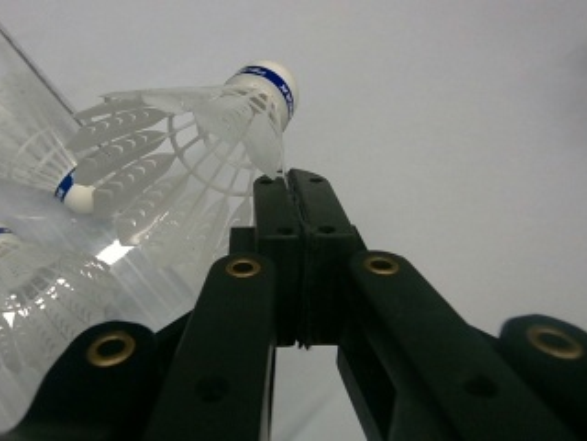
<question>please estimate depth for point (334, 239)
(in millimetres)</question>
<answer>86mm</answer>
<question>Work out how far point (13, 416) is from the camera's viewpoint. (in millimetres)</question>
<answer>188mm</answer>
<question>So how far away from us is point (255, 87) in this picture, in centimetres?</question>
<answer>14.1cm</answer>
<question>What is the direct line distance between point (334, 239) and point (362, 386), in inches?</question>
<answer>1.2in</answer>
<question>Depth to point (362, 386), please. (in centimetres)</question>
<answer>7.6cm</answer>
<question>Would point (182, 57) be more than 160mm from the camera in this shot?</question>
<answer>yes</answer>
